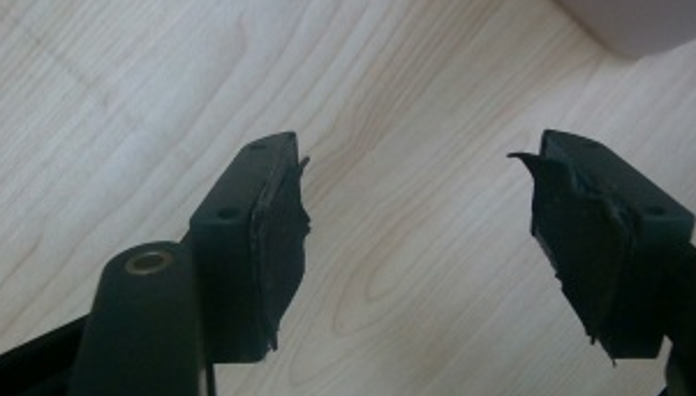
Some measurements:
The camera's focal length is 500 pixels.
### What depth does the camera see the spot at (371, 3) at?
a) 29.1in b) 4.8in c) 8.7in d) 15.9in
c) 8.7in

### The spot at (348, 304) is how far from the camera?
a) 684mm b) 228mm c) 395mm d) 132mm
b) 228mm

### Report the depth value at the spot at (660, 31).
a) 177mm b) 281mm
a) 177mm

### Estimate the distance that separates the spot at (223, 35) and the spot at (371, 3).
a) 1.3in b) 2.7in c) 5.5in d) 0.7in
b) 2.7in

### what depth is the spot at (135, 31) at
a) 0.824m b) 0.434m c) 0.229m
c) 0.229m

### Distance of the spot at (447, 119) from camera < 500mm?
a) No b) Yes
b) Yes

